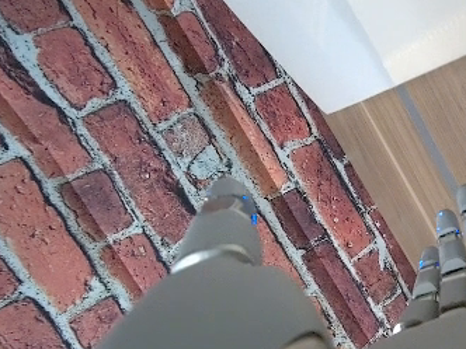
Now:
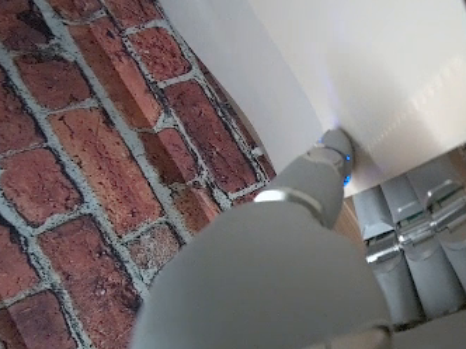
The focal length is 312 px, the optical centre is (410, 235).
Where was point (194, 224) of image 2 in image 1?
[220, 118]
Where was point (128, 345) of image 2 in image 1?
[174, 224]
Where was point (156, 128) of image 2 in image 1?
[174, 11]
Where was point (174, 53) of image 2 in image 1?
out of view
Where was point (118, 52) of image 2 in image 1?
out of view
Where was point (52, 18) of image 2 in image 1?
out of view
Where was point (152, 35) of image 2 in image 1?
out of view
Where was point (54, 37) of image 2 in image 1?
out of view
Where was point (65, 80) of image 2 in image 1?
out of view
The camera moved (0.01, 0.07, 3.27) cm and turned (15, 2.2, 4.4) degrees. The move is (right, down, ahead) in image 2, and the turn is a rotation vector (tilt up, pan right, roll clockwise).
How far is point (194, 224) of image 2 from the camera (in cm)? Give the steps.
Match in image 1: (220, 118)
Lens distortion: small, but non-square pixels can throw off triangulation
Depth by eye ~ 45.1 cm
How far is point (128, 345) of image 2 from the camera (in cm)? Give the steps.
Match in image 1: (174, 224)
Lens distortion: small, but non-square pixels can throw off triangulation
Depth by eye ~ 38.1 cm
